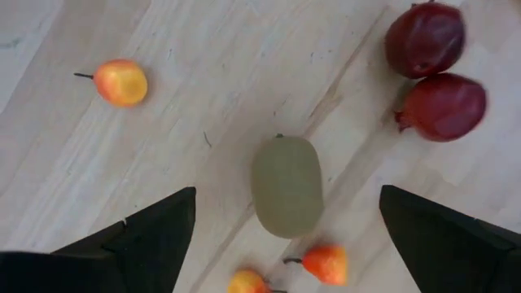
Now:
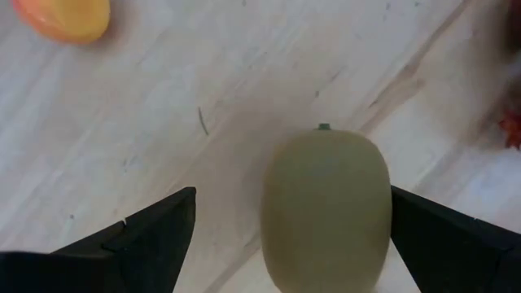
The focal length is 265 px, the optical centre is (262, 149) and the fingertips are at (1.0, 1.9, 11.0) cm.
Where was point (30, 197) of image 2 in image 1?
[110, 197]
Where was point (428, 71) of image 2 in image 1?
[344, 89]
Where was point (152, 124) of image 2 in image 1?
[177, 145]
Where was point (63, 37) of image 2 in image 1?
[124, 105]
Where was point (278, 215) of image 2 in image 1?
[260, 194]
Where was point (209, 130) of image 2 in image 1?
[212, 144]
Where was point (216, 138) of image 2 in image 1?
[217, 148]
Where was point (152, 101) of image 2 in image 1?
[174, 132]
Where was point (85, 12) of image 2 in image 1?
[135, 90]
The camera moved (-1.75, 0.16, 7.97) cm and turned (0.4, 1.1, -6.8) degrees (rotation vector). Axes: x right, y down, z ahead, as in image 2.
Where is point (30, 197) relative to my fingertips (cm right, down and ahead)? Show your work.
In image 1: (110, 197)
Lens distortion: small
Without the rotation = (110, 197) rotated by (-0.4, -1.1, 6.8) degrees = (98, 181)
Parallax in x = 98 - 30 = 68 px
Pixels from centre = 98 - 262 = -164 px
Depth = (focal length * move right - pixels from centre * move ahead) / parallax = (265 * (-1.75) - (-164) * 7.97) / 68 = (-463.75 - (-1307.08)) / 68 = 843.33 / 68 = 12.4 cm
Right of the camera: about -11.0 cm
Down from the camera: about 2.3 cm
Offset = (right, down, depth) - fingertips = (-11.0, 2.3, 12.4) - (1.0, 1.9, 11.0) = (-12.0, 0.4, 1.4) cm
Between the fingers? no
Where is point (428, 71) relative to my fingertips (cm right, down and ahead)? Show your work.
In image 1: (344, 89)
Lens distortion: small
Without the rotation = (344, 89) rotated by (-0.4, -1.1, 6.8) degrees = (345, 101)
Parallax in x = 345 - 428 = -83 px
Pixels from centre = 345 - 262 = 83 px
Depth = (focal length * move right - pixels from centre * move ahead) / parallax = (265 * (-1.75) - 83 * 7.97) / (-83) = (-463.75 - 661.51) / (-83) = -1125.26 / (-83) = 13.6 cm
Right of the camera = (x - centre x) * depth / focal length = (428 - 262) * 13.6 / 265 = 8.5 cm
Down from the camera = (y - centre y) * depth / focal length = (71 - 149) * 13.6 / 265 = -4.0 cm
Offset = (right, down, depth) - fingertips = (8.5, -4.0, 13.6) - (1.0, 1.9, 11.0) = (7.5, -5.9, 2.6) cm
Between the fingers? no
